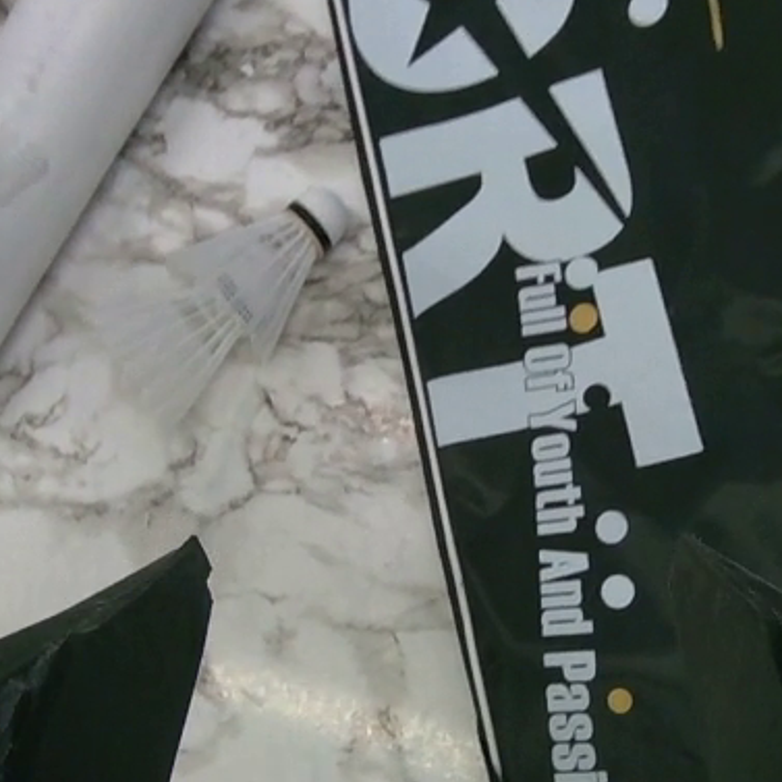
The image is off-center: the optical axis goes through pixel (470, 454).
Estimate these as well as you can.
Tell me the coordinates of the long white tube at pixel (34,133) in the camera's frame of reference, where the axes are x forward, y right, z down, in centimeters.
(35.5, -19.2, -14.1)

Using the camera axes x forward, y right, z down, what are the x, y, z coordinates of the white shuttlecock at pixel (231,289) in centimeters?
(34.5, -10.1, -7.0)

